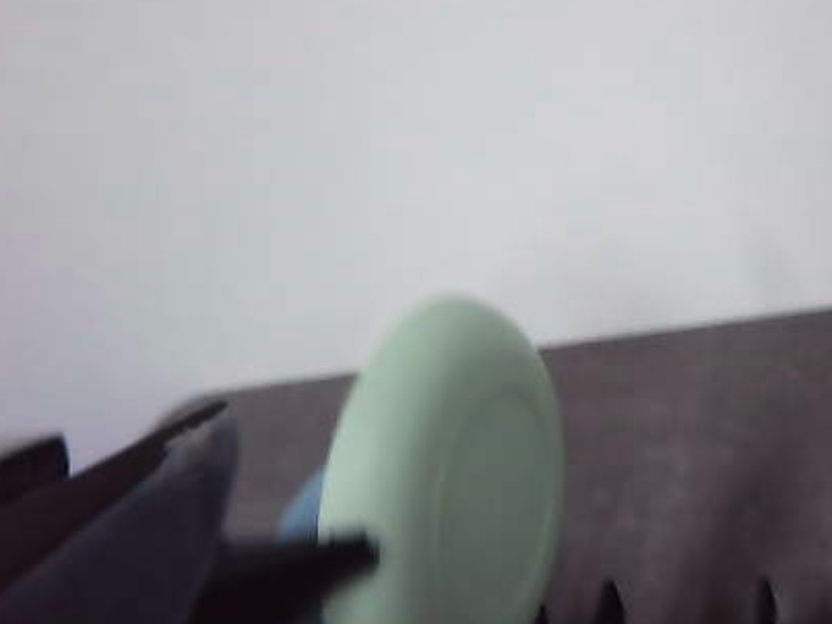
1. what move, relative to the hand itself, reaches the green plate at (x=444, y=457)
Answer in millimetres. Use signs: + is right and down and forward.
[-43, 148, 212]
